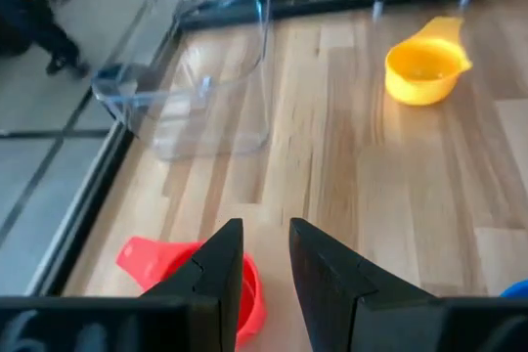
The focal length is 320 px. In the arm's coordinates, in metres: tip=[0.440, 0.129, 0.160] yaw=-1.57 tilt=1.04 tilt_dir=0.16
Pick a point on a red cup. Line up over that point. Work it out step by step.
Red cup: at (151, 259)
Going straight down, the gripper lands at: (312, 338)
Gap right in the image: about -0.117 m
Gap up in the image: about 0.054 m
Image right, in the arm's axes = (cos(yaw), sin(yaw)) = (cos(-1.57), sin(-1.57)) = (0.001, -1.000)
Image up, in the arm's axes = (-sin(yaw), cos(yaw)) = (1.000, 0.001)
Move = gap right * image right + gap up * image up = -0.117 * (0.001, -1.000) + 0.054 * (1.000, 0.001) = (0.054, 0.117) m
Goal = tip + move = (0.440, 0.129) + (0.054, 0.117) = (0.494, 0.246) m
Length of the move = sqrt(0.054^2 + 0.117^2) = 0.129 m
Already lined up (within 0.02 m)? 0.129 >= 0.02, so no
